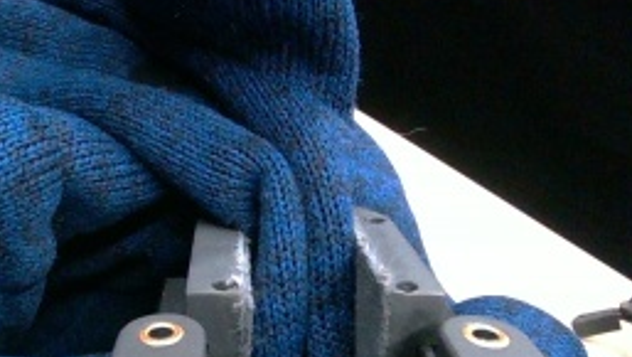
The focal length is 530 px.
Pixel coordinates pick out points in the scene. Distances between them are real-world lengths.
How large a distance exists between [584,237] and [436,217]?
590 mm

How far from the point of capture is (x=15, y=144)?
0.247 feet

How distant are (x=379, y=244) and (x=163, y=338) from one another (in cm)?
4.0

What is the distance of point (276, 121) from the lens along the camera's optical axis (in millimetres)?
99

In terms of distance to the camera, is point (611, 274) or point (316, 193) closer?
point (316, 193)

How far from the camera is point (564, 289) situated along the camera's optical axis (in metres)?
0.60

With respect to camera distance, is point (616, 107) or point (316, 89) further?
point (616, 107)

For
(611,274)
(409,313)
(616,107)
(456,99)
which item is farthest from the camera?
(456,99)

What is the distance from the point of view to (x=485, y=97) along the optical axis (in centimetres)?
115.7

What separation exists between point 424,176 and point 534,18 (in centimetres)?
52.2

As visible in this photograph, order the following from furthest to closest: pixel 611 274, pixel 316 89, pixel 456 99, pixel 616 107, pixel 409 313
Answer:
pixel 456 99 > pixel 616 107 > pixel 611 274 > pixel 316 89 > pixel 409 313

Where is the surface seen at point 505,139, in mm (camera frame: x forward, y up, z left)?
(1147, 77, -377)

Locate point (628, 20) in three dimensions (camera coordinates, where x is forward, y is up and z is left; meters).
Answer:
(0.959, 0.253, -0.501)

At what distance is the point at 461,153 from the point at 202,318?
1.19 meters

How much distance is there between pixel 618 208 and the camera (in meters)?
1.03

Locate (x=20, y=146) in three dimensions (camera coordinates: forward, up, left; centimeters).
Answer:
(7.6, 0.5, 4.5)

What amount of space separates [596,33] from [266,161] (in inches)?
41.41

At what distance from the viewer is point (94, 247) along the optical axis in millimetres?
102

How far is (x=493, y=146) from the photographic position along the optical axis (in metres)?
1.17

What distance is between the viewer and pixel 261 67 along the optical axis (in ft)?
0.35

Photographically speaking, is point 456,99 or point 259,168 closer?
point 259,168

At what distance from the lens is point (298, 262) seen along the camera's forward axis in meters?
0.09

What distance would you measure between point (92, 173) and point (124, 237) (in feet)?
0.07
